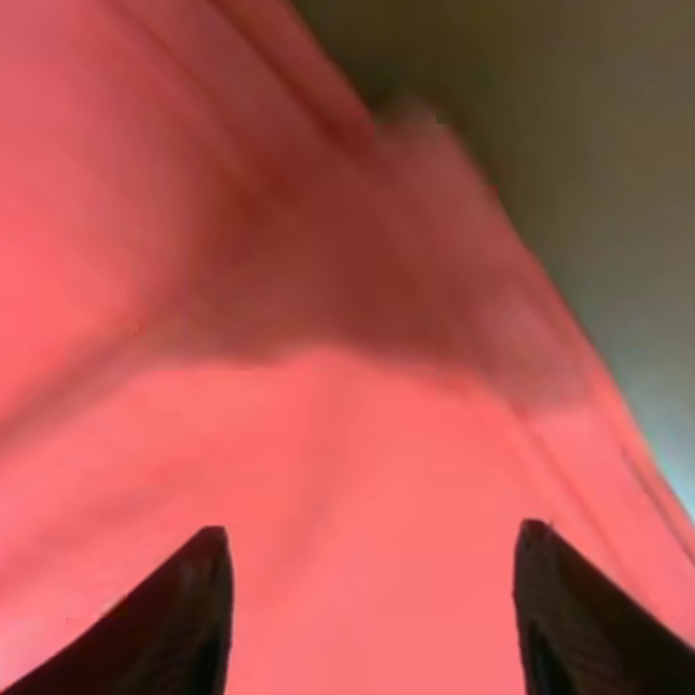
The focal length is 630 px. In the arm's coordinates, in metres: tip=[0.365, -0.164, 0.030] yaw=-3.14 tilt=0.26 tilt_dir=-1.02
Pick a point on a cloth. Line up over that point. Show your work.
Cloth: at (145, 290)
Spot straight below the gripper: (394, 468)
Offset right in the image ≈ -0.055 m
Offset up in the image ≈ 0.037 m
Image right, in the arm's axes = (cos(yaw), sin(yaw)) = (cos(-3.14), sin(-3.14)) = (-1.000, -0.002)
Image up, in the arm's axes = (-sin(yaw), cos(yaw)) = (0.002, -1.000)
Move = offset right × image right + offset up × image up = -0.055 × (-1.000, -0.002) + 0.037 × (0.002, -1.000) = (0.055, -0.037) m
New position = tip + move = (0.365, -0.164) + (0.055, -0.037) = (0.420, -0.201) m
Length of the move = √(0.055² + (-0.037)²) = 0.066 m
Lined up to begin with (within 0.02 m)? 0.066 ≥ 0.02, so no
